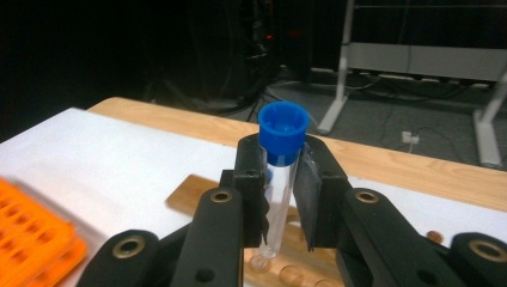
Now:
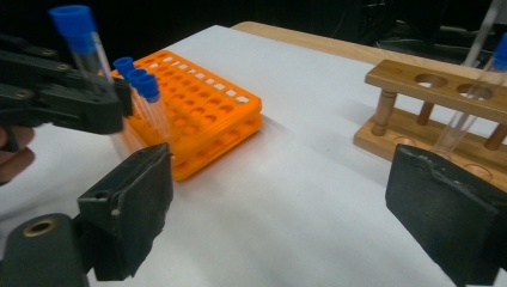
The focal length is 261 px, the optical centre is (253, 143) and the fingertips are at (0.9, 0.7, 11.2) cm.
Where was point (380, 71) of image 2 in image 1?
[180, 193]
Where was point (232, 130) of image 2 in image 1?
[41, 274]
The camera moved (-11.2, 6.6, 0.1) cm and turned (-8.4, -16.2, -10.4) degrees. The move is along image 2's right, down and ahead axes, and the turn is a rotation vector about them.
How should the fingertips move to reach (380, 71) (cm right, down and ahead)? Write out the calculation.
In image 1: (180, 193)
Lens distortion: small
With the camera's turn undone = (180, 193) rotated by (8.4, 16.2, 10.4) degrees = (252, 146)
Shift in x = 252 - 380 = -128 px
Pixels from centre = 252 - 253 = -1 px
Depth = (focal length * move right - pixels from centre * move ahead) / shift = (261 * (-11.2) - (-1) * 0.1) / (-128) = (-2923.2 - (-0.1)) / (-128) = -2923.1 / (-128) = 22.8 cm
Right of the camera ~ 11.3 cm
Down from the camera ~ -6.3 cm
Offset = (right, down, depth) - fingertips = (11.3, -6.3, 22.8) - (0.9, 0.7, 11.2) = (10.4, -7.0, 11.6) cm
If I closed now, would that point be between the fingertips? no
